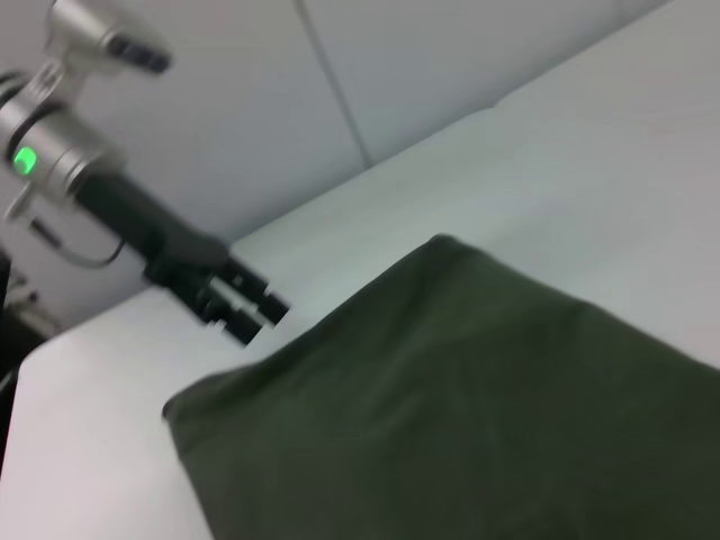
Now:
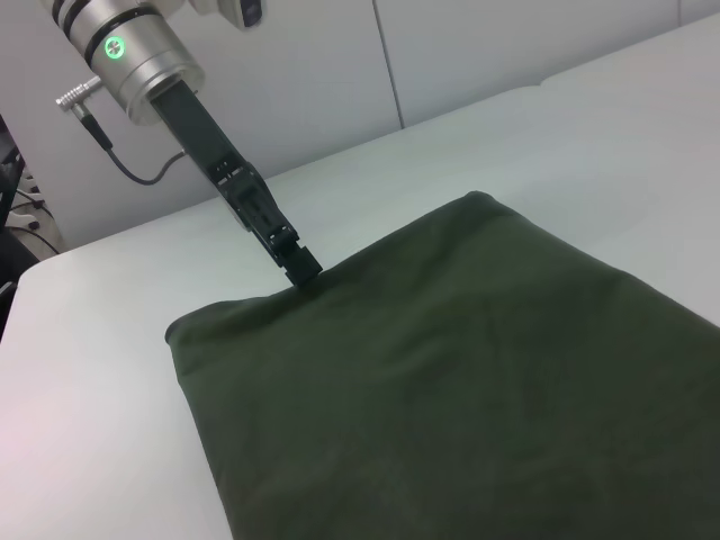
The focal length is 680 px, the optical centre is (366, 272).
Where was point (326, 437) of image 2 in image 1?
[322, 504]
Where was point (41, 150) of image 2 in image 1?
[22, 239]
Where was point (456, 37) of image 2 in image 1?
[408, 74]
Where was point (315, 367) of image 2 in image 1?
[305, 432]
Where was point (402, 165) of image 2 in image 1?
[372, 208]
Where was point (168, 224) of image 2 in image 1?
[154, 294]
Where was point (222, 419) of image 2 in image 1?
[222, 496]
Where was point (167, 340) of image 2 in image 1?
[164, 418]
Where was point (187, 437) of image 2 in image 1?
[192, 517]
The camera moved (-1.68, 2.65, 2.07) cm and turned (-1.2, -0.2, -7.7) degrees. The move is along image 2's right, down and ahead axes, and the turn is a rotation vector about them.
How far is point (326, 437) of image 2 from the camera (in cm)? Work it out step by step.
In image 1: (322, 504)
Lens distortion: small
Corrected for the turn = (322, 504) rotated by (1.2, 0.2, 7.7) degrees = (295, 480)
Disparity in y = 480 − 437 = 43 px
Pixels from centre = 480 − 272 = 208 px
Depth = (focal length × move down − pixels from centre × move ahead) / disparity = (680 × 2.65 − 208 × 2.07) / 43 = (1802 − 430.56) / 43 = 1371.44 / 43 = 31.9 cm
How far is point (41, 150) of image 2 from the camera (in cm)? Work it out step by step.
In image 1: (22, 239)
Lens distortion: small
Corrected for the turn = (22, 239) rotated by (1.2, 0.2, 7.7) degrees = (33, 179)
Disparity in y = 179 − 150 = 29 px
Pixels from centre = 179 − 272 = -93 px
Depth = (focal length × move down − pixels from centre × move ahead) / disparity = (680 × 2.65 − (-93) × 2.07) / 29 = (1802 − (-192.51)) / 29 = 1994.51 / 29 = 68.8 cm
